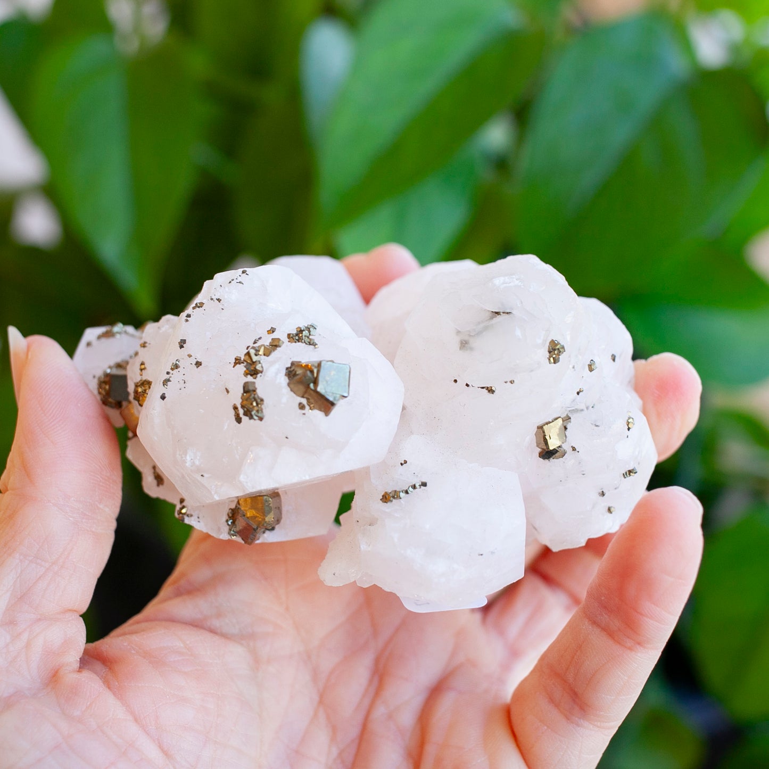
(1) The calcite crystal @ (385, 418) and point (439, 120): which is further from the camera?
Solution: Point (439, 120)
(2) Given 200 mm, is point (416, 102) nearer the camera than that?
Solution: Nope
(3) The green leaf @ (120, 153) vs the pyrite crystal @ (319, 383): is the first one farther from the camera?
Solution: Yep
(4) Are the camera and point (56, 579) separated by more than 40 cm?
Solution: Nope
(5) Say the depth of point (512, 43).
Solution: 31.8 cm
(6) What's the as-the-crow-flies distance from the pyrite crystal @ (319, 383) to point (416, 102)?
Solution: 12.5 cm
